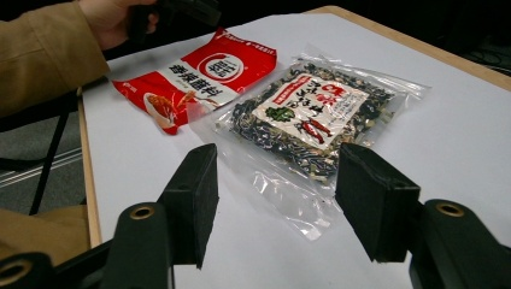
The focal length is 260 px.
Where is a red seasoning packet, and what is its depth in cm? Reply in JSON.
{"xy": [207, 77], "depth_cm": 40.5}
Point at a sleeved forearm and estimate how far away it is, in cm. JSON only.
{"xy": [52, 59], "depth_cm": 35.5}
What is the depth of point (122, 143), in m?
0.321
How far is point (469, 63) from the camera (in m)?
0.429
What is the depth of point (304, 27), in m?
0.518
